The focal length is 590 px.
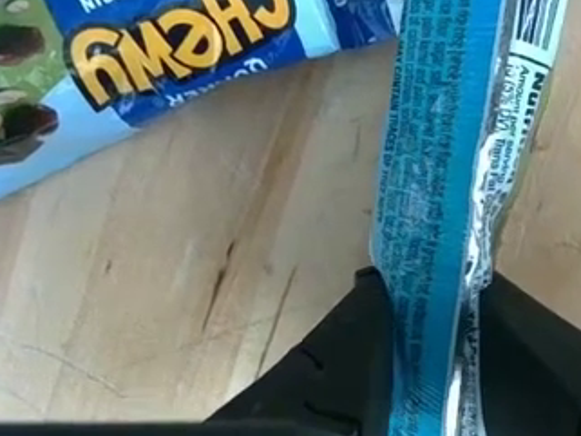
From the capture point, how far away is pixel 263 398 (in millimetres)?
63

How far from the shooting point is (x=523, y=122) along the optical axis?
8.7cm

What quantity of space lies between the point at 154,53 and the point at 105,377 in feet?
0.206

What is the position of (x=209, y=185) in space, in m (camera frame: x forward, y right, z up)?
(0.112, -0.014, 0.006)

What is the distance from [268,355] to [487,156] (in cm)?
5.7

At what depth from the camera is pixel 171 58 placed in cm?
9.1

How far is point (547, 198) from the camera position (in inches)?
4.23

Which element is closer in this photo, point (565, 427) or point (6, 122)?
point (565, 427)

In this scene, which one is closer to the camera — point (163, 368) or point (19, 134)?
point (19, 134)

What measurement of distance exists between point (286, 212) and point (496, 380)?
0.048 m

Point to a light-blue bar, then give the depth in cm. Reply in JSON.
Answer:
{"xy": [447, 96], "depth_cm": 8.6}

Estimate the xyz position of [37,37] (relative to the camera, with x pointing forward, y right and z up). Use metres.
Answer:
(0.090, -0.035, 0.026)

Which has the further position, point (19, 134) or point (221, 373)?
point (221, 373)

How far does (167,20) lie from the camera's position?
9.0 cm

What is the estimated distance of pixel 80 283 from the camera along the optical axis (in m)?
0.117

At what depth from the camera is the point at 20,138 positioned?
3.74 inches

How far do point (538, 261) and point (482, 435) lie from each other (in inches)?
1.35

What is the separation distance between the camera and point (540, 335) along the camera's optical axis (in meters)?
0.074

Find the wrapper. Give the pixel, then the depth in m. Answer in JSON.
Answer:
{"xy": [426, 266], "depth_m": 0.093}
